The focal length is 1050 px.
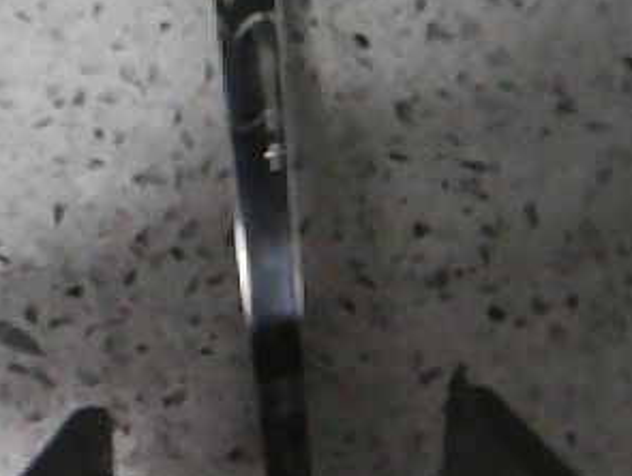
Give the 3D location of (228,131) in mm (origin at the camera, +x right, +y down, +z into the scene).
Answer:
(-11, -13, 130)

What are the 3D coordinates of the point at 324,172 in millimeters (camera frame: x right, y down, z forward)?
(1, -8, 131)

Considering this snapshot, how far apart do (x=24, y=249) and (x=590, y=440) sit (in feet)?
0.251

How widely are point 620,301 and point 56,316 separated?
0.235 feet

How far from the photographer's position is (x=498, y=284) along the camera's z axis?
0.445 feet

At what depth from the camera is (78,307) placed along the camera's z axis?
0.134 metres

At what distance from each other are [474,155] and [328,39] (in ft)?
0.076

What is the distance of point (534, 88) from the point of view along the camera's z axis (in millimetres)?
131

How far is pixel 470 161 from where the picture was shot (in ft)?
0.434

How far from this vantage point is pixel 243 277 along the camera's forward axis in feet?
0.438

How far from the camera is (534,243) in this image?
5.30 inches

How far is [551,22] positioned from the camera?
0.424ft

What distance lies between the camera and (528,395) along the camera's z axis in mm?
139

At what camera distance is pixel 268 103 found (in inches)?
5.06

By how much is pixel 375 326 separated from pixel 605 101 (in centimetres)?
4.0

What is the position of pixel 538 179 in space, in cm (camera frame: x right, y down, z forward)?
(2.8, -0.7, 13.3)
